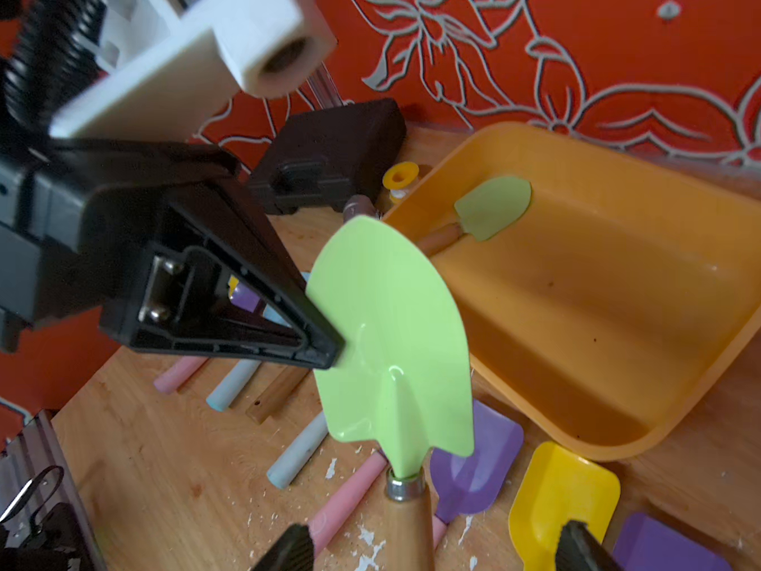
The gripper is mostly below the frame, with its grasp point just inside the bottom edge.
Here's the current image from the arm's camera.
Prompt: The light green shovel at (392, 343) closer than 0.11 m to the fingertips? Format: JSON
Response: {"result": true}

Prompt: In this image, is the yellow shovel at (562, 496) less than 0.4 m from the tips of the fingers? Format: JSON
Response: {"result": true}

